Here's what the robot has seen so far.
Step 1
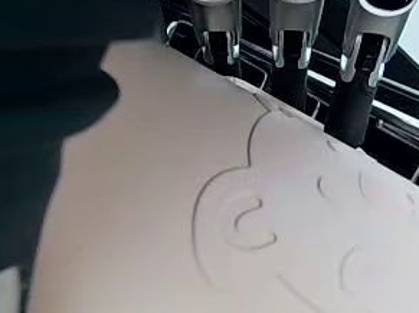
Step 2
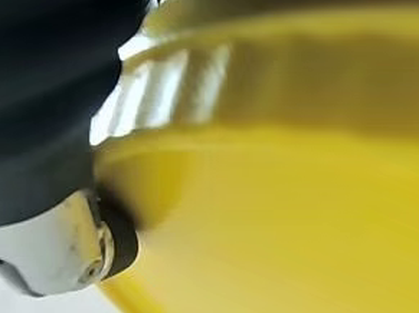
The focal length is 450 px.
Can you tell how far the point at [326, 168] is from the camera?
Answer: 10.7cm.
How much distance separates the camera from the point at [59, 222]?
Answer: 9.3cm.
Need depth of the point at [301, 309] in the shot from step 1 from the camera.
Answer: 8.7cm.
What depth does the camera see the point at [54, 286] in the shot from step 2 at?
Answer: 11.4cm.
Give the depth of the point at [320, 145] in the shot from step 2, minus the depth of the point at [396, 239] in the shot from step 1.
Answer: -3.8cm.
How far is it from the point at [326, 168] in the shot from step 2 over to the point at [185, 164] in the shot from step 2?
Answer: 3.5cm.
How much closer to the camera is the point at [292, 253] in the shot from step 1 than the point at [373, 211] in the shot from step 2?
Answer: 2.5cm.
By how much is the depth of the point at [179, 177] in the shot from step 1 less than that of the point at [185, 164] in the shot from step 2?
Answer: 2.4cm.
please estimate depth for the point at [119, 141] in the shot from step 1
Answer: 8.7cm.
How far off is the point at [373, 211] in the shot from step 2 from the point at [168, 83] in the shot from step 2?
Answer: 6.6cm.
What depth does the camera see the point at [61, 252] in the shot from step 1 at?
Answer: 8.1cm.
